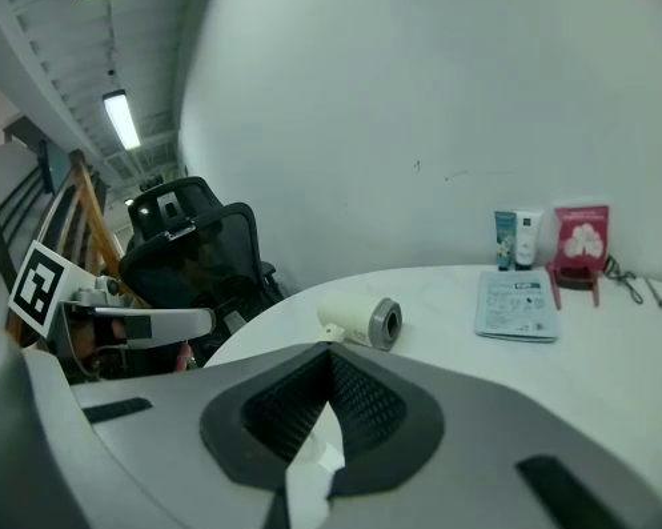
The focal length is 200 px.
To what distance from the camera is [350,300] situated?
0.946 ft

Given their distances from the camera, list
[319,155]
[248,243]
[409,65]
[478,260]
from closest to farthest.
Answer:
[409,65], [478,260], [319,155], [248,243]

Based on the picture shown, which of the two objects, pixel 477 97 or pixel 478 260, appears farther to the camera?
pixel 478 260

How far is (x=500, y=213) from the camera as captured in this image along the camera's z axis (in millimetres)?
276

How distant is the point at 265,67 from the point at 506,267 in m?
0.889

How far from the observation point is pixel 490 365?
195mm

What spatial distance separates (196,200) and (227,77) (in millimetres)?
679

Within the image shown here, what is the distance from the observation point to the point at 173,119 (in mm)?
1879

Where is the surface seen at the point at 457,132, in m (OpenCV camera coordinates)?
(0.227, -0.230, 0.280)

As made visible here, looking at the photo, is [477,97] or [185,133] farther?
[185,133]

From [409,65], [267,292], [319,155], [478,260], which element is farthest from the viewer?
[267,292]

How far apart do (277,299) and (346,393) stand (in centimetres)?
89.1

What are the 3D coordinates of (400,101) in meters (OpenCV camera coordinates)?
(0.139, -0.318, 0.315)

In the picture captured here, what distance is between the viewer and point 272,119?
60.2 centimetres

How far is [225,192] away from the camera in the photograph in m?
1.340

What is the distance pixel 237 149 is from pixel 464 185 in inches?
40.97

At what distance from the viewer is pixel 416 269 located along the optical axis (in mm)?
423

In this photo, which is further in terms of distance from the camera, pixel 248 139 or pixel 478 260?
pixel 248 139

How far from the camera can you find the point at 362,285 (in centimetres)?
44.1

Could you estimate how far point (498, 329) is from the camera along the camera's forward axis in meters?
0.220

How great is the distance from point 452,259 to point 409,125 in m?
0.295

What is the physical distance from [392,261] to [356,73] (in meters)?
0.472

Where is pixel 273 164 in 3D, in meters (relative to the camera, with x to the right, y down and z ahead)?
(-0.229, -0.395, 0.727)
